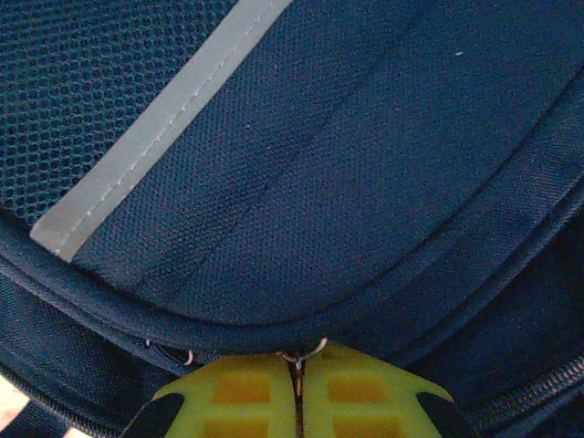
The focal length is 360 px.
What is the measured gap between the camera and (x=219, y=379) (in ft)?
0.227

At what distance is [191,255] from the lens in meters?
0.083

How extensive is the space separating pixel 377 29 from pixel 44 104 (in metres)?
0.078

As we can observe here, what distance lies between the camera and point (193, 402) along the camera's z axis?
0.061 meters

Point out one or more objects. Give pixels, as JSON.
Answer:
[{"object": "small metal ring", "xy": [315, 345]}]

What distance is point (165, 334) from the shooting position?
0.076 meters

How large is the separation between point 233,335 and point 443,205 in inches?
2.35

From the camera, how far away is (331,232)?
0.087m

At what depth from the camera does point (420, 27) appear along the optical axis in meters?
0.089

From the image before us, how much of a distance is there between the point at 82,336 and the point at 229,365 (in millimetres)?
45

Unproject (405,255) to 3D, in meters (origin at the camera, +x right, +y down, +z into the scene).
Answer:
(0.028, 0.008, 0.089)

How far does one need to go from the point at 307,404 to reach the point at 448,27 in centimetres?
9.3

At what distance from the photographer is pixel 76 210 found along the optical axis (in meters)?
0.079

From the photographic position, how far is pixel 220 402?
6.2 centimetres

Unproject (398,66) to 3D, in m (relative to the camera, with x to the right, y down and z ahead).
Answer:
(0.026, -0.039, 0.088)
